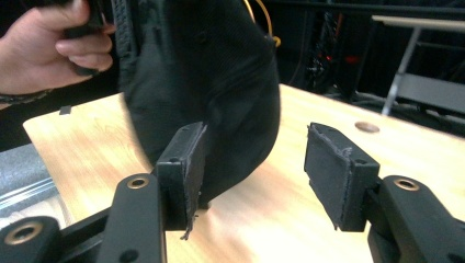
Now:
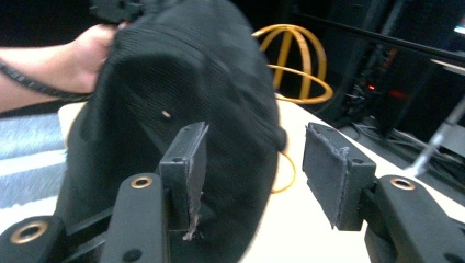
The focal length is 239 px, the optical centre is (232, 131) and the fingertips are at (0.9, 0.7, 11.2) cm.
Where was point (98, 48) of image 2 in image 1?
[45, 33]
